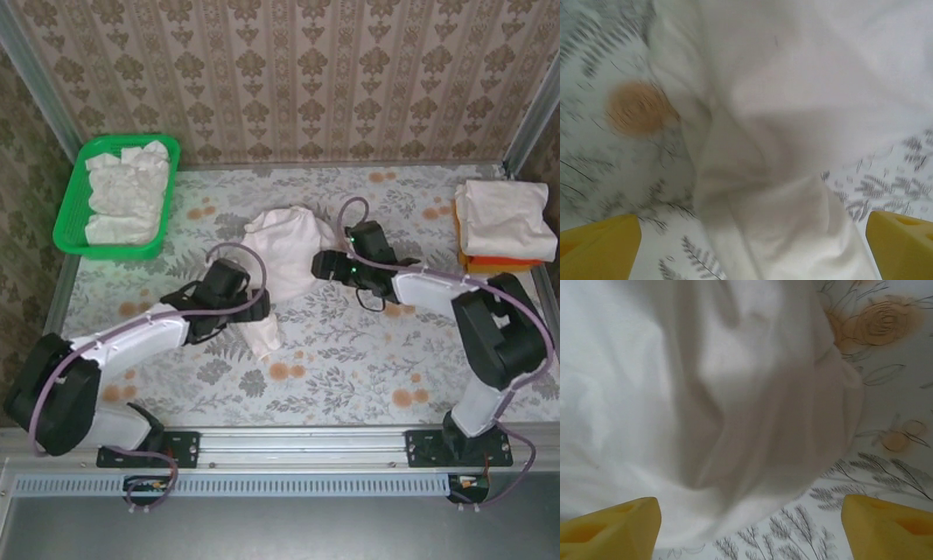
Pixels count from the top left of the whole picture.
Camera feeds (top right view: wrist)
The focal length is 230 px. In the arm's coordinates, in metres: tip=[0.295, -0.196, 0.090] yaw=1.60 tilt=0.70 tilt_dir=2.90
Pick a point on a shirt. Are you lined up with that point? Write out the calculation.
Shirt: pixel (780, 191)
Going straight down, the gripper lands at: (732, 210)
Offset right in the picture ≈ 0.033 m
Offset up in the picture ≈ 0.011 m
Picture right, in the arm's axes = (cos(yaw), sin(yaw)) = (cos(1.60), sin(1.60)) = (-0.029, 1.000)
Picture up, in the arm's axes = (-sin(yaw), cos(yaw)) = (-1.000, -0.029)
Move = offset right × picture right + offset up × picture up = 0.033 × (-0.029, 1.000) + 0.011 × (-1.000, -0.029) = (-0.012, 0.033) m
Goal = tip + move = (0.295, -0.196) + (-0.012, 0.033) = (0.283, -0.163) m
Distance to move = √((-0.012)² + 0.033²) = 0.035 m
Lined up (within 0.02 m)? 0.035 ≥ 0.02, so no
